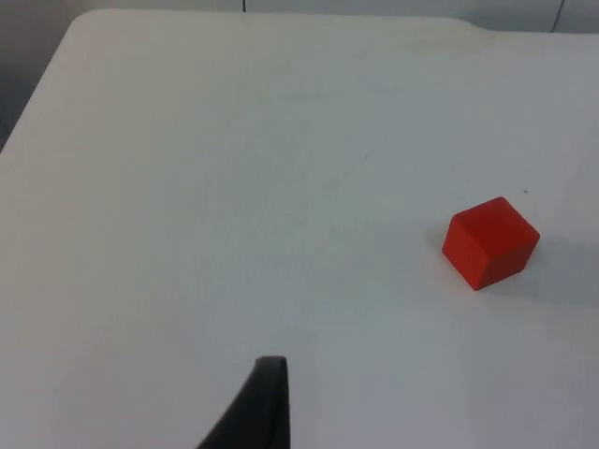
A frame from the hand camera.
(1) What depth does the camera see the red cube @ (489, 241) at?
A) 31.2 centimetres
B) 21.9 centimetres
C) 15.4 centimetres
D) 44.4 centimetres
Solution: D
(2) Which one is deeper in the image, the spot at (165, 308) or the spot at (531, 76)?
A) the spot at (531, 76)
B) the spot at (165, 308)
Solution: A
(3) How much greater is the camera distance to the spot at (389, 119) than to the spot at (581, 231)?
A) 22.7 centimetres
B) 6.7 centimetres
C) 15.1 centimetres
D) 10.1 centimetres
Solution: D
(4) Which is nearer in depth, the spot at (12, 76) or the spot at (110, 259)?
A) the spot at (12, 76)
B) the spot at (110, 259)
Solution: B
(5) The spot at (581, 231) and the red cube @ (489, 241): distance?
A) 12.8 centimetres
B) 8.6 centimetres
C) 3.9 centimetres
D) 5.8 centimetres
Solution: A
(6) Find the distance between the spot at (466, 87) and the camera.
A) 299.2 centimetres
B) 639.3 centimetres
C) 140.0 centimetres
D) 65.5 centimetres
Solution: D
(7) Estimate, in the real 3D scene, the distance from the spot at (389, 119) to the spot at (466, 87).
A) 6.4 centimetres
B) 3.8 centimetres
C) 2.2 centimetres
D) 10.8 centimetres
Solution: D
